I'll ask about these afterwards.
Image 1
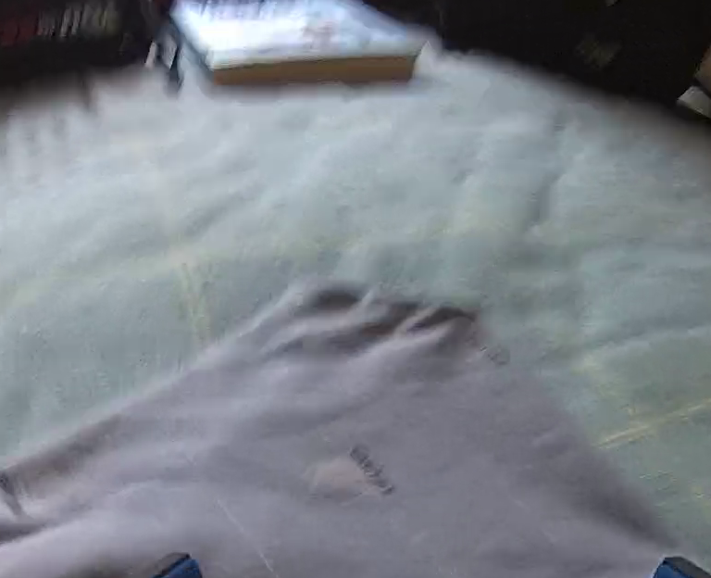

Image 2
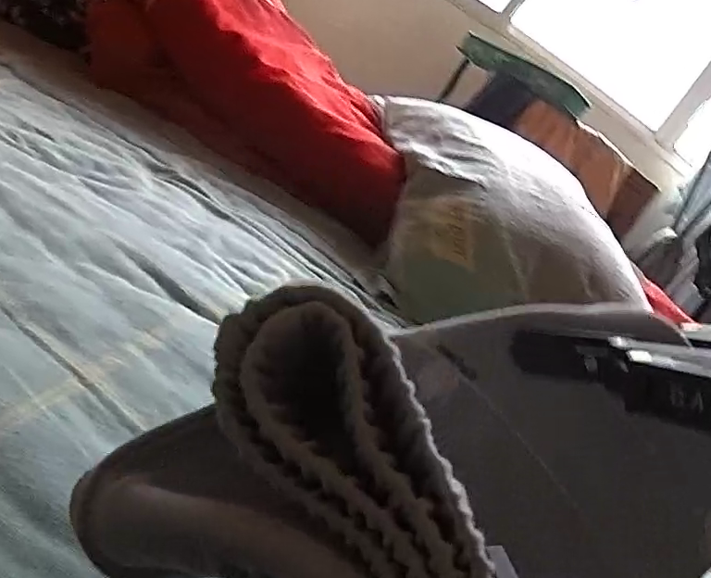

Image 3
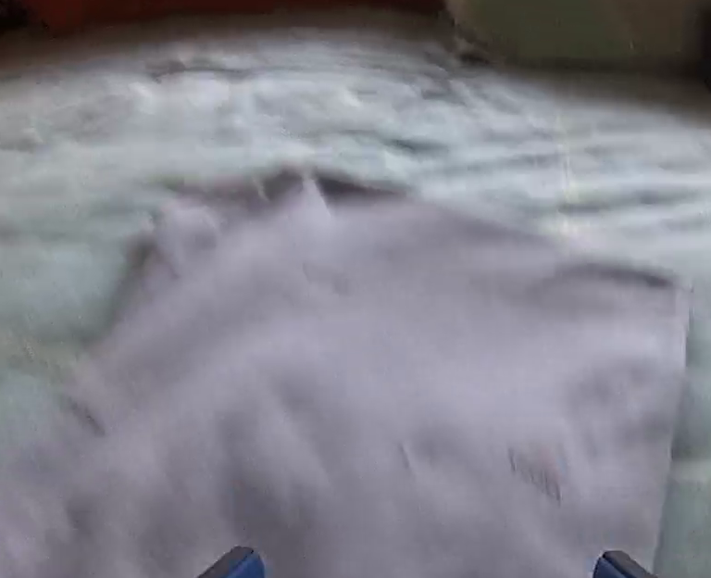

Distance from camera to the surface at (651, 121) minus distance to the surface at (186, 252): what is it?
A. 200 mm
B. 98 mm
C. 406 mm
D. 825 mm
A
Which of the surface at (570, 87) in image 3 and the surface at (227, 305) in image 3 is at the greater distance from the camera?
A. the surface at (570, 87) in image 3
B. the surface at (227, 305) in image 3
A
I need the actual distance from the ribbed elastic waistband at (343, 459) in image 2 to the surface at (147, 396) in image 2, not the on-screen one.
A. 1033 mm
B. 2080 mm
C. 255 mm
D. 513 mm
C
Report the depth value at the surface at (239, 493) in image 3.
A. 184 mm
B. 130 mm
A
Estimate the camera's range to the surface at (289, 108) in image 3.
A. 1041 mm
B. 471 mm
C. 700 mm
B
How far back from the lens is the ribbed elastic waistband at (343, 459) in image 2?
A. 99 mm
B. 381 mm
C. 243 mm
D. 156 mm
A
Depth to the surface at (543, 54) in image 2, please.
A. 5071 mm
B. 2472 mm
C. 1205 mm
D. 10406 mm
B
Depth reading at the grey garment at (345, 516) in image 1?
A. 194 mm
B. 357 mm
A
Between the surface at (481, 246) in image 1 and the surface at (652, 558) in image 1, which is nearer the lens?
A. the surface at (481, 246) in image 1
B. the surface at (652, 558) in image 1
B
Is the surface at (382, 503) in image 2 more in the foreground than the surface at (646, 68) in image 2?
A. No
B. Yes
B
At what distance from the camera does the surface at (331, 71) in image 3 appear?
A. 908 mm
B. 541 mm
B
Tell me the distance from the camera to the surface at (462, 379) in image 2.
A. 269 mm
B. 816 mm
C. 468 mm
A
